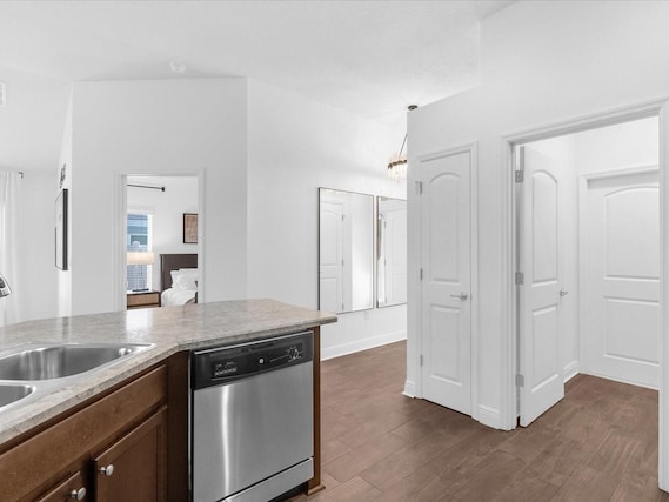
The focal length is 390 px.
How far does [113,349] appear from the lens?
151 cm

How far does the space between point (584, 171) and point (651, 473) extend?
257 cm

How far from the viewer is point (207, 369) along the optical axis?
5.21 feet

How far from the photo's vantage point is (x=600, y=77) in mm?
2139

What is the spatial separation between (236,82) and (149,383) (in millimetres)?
3172

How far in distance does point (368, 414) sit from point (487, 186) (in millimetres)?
1885

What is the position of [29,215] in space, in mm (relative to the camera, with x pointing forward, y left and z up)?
(6512, 4997, 581)

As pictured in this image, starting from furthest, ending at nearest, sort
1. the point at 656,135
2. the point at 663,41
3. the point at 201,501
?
the point at 656,135
the point at 663,41
the point at 201,501

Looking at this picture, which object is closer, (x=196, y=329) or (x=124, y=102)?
(x=196, y=329)

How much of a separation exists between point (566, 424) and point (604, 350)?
1390 millimetres

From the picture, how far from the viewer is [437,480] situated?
2.06 meters

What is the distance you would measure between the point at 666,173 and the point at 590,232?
1.95m

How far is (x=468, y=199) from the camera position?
9.20ft

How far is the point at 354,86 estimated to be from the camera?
3.94m

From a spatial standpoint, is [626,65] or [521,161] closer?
[626,65]

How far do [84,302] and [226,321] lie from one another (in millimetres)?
2626

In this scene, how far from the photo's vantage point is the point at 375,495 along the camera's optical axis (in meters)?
1.94

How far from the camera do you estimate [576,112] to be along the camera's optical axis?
2.23m

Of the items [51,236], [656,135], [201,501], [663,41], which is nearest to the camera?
[201,501]

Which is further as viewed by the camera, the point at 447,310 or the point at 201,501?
the point at 447,310

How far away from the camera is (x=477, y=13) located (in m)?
2.71

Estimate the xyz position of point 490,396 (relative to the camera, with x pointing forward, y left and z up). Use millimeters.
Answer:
(2656, -1089, -1012)

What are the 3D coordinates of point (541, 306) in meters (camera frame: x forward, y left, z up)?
(2.81, -1.53, -0.41)
